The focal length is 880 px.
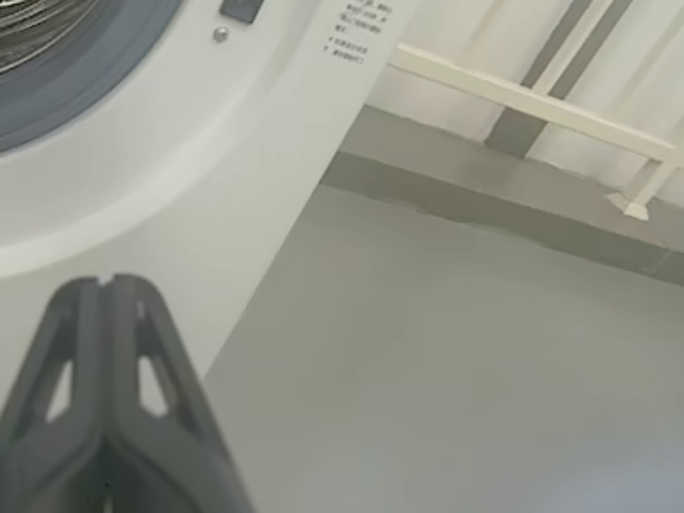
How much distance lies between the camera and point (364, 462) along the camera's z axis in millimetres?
1035

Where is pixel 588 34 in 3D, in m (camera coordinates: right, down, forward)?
(0.441, -0.407, 1.726)

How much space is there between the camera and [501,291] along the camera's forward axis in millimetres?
1594

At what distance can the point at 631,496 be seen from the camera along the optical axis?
1272 mm

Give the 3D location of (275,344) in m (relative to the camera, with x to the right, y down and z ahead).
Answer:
(-0.084, 0.108, 1.121)

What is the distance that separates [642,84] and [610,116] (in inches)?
3.27

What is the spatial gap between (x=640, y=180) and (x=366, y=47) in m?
1.59

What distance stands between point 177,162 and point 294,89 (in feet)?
0.27

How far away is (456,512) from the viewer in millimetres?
1056

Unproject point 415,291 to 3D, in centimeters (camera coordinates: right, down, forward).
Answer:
(10.6, 5.1, 144.0)

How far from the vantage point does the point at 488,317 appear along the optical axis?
4.851 feet

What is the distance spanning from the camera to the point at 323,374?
3.686ft

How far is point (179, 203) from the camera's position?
0.53m

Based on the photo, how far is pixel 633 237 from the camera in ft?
6.27

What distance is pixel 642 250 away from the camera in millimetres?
1928

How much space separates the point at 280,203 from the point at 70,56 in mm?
167
